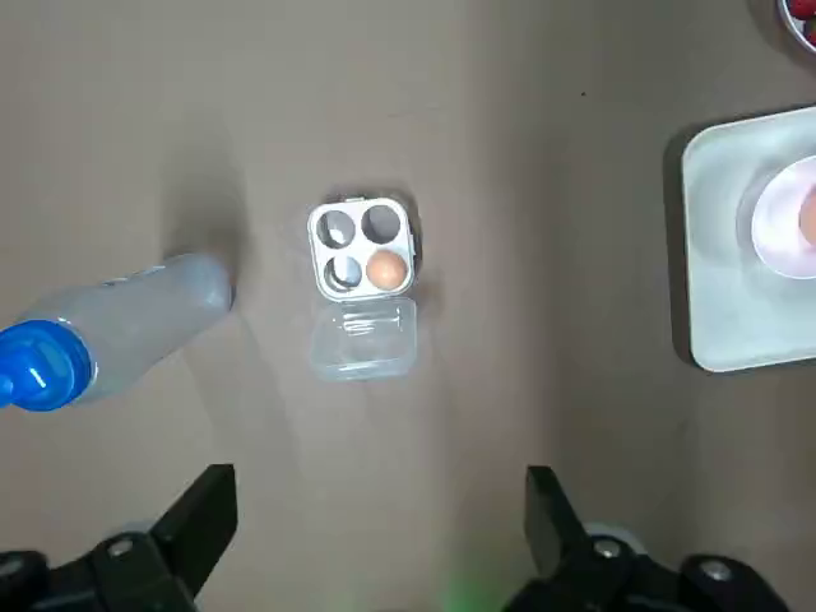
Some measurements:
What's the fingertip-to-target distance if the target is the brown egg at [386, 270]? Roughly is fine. about 35 centimetres
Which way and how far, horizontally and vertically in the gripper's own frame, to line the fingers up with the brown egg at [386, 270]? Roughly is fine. left: 2 centimetres / up: 5 centimetres
